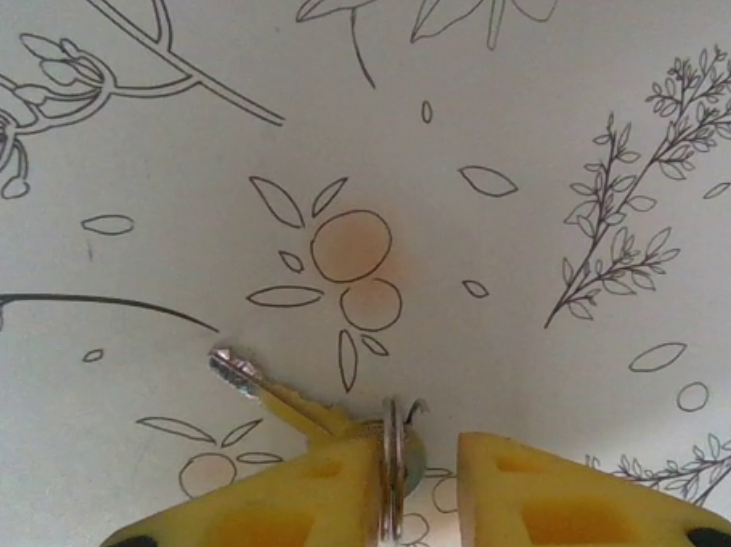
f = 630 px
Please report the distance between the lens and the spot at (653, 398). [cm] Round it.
roughly 11 centimeters
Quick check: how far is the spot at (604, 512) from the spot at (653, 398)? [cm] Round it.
roughly 5 centimeters
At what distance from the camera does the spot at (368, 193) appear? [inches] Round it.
roughly 4 inches
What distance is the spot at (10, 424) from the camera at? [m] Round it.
roughly 0.10 meters
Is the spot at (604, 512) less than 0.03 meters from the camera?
no
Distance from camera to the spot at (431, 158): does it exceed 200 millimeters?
no
